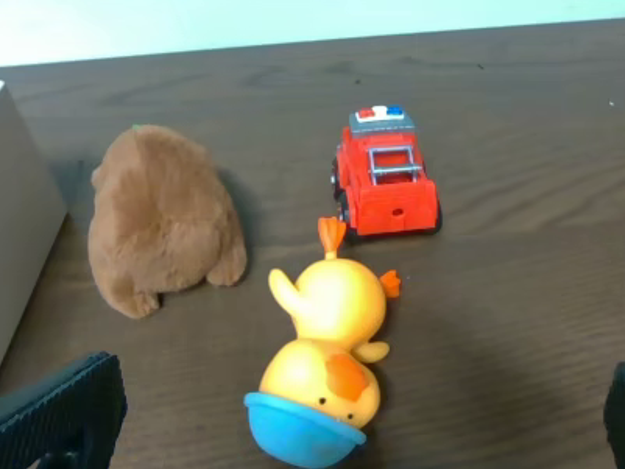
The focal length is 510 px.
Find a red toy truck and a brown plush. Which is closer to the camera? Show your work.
Red toy truck: pixel (387, 173), depth ≈ 30.6 cm
Brown plush: pixel (162, 240), depth ≈ 27.6 cm
Depths: 27.6 < 30.6
Closer to the camera: brown plush
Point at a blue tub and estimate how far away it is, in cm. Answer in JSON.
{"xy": [304, 432], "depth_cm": 20.2}
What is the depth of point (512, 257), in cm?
32.8
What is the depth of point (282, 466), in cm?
23.0
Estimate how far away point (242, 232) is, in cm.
31.7
